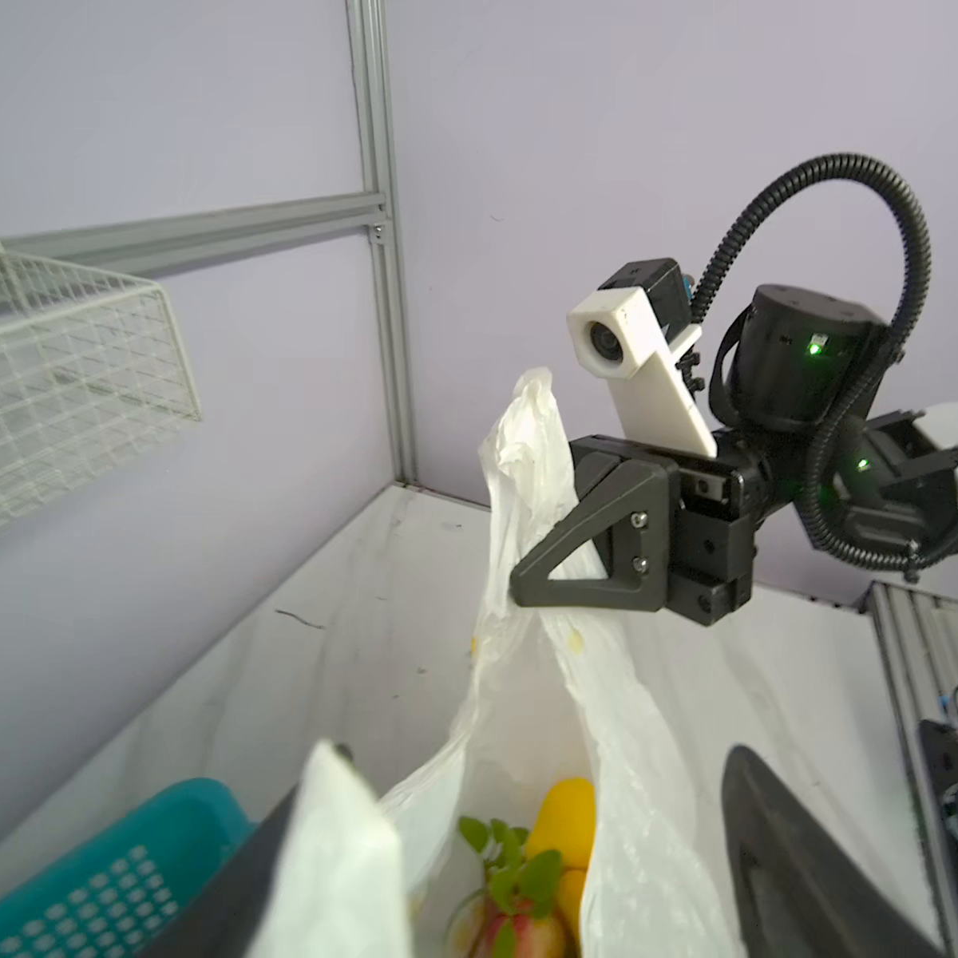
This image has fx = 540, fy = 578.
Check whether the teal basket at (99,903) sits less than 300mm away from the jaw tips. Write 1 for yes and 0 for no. 0
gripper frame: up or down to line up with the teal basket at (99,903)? down
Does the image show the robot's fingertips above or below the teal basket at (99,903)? above
